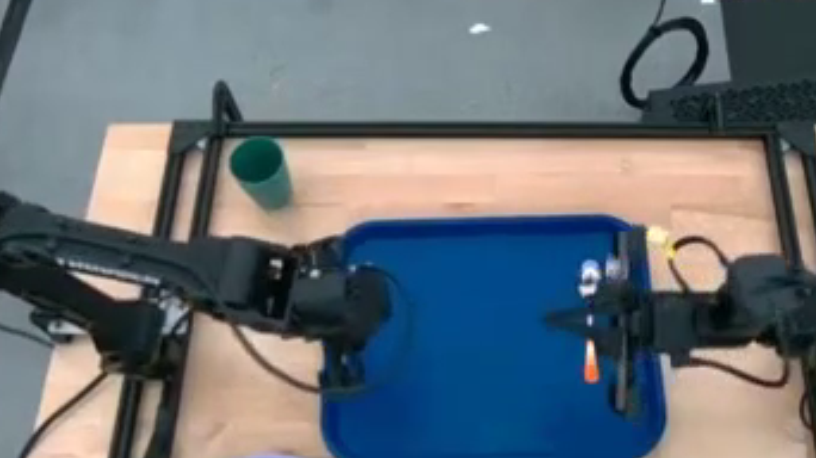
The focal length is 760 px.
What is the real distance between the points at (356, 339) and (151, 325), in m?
0.264
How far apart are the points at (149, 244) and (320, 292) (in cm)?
15.9
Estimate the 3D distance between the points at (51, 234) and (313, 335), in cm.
26.7
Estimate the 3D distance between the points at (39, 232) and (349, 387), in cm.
33.4
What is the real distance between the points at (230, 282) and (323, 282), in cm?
8.3
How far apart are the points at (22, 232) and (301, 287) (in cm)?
24.0
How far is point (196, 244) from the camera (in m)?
0.697
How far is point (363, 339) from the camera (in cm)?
86.0
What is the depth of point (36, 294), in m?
0.764
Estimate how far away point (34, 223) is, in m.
0.658
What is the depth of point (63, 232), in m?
0.664
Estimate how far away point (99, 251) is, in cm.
66.9
